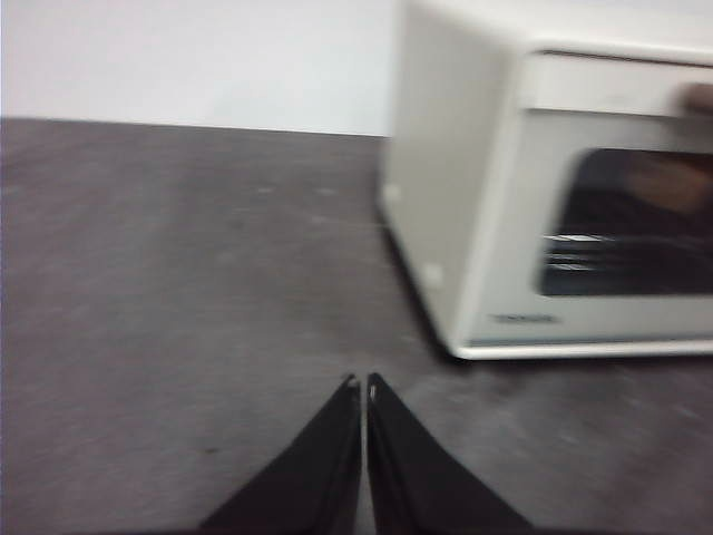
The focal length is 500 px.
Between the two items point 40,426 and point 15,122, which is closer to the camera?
point 40,426

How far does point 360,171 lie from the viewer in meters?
0.620

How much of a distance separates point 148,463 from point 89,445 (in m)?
0.034

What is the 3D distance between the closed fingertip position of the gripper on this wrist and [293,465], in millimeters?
44

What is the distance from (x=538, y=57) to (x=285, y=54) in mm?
513

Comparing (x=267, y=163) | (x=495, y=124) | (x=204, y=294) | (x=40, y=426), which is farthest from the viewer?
(x=267, y=163)

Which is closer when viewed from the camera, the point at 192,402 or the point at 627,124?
the point at 627,124

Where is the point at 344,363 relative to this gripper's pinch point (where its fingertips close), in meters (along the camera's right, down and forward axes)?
(-0.014, 0.033, 0.208)

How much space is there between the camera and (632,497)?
0.864ft

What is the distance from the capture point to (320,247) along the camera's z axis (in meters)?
0.453

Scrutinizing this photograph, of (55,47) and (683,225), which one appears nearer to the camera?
(683,225)

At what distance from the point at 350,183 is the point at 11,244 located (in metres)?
0.329

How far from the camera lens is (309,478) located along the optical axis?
77mm

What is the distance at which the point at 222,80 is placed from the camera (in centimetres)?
66.0

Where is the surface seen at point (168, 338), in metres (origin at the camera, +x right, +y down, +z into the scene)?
(-0.129, 0.046, 0.334)

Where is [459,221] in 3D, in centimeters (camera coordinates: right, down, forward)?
(5.2, -2.6, 27.6)

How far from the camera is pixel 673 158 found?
252 millimetres

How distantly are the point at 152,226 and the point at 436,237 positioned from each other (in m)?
0.273

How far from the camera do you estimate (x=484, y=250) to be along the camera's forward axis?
0.873ft

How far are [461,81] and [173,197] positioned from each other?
344mm

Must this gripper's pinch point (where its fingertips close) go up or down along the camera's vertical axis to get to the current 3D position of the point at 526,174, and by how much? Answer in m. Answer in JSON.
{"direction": "up", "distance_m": 0.075}

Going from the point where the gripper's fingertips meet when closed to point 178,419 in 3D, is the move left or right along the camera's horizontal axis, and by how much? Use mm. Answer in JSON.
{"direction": "left", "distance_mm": 103}

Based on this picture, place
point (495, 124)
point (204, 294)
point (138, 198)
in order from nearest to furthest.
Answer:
point (495, 124), point (204, 294), point (138, 198)

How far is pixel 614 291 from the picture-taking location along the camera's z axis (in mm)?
299

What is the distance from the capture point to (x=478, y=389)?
322mm

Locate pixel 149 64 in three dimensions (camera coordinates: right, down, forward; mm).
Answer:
(-269, -255, 636)

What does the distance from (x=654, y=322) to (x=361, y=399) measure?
274 millimetres
